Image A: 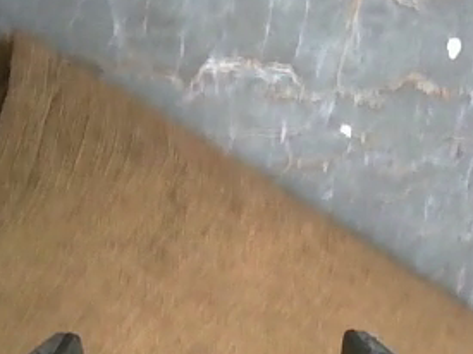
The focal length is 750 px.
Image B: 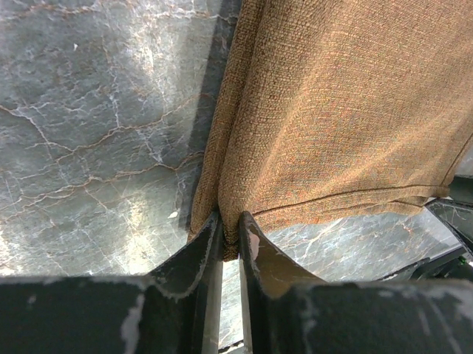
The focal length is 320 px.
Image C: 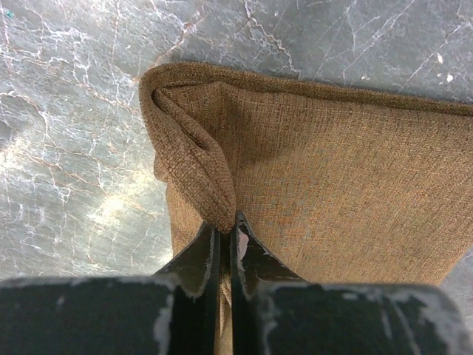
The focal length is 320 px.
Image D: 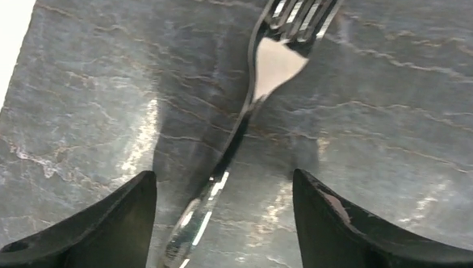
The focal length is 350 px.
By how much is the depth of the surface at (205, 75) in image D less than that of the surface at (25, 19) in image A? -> 1.6 inches
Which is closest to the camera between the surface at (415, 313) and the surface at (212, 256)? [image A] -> the surface at (212, 256)
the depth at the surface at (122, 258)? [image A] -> 8.2 inches
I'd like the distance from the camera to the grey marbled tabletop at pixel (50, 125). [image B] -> 3.9 inches
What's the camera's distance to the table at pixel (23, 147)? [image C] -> 6.7 inches
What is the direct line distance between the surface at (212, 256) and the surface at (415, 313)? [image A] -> 4.5 inches
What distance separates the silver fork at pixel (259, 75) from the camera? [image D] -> 5.4 inches
